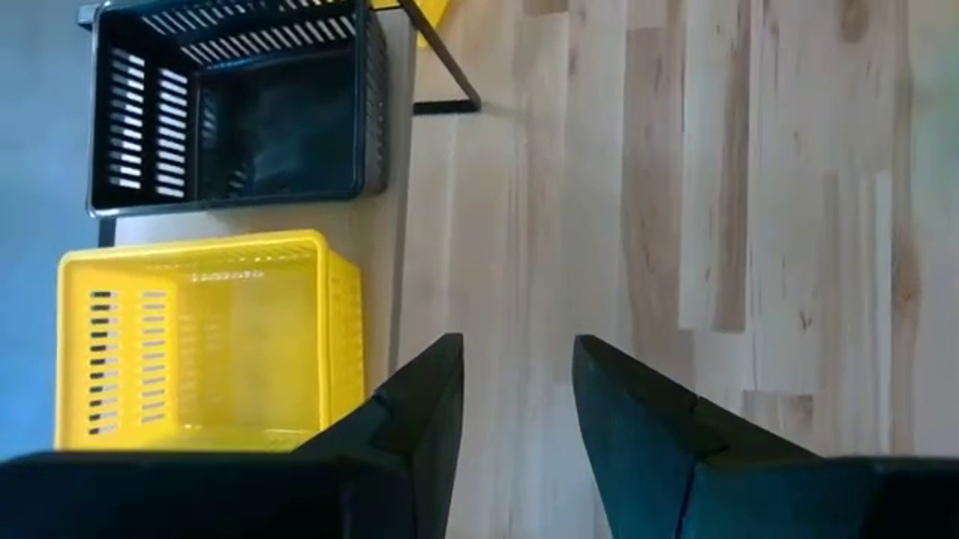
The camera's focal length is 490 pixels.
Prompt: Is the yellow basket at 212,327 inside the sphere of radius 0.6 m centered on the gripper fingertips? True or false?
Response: true

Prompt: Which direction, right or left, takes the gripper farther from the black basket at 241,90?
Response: right

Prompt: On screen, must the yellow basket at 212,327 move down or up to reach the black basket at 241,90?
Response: up

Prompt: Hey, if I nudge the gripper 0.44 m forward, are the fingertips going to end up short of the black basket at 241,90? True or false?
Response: false

